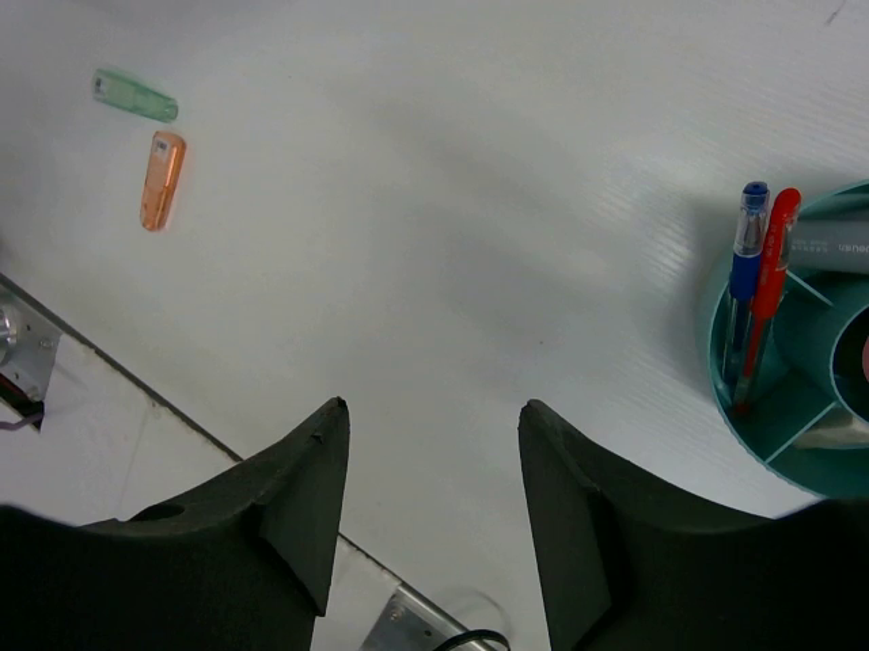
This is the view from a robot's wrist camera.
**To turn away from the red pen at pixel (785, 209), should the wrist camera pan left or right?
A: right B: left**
B: left

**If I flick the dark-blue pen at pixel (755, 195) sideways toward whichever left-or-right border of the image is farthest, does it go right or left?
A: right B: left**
B: left

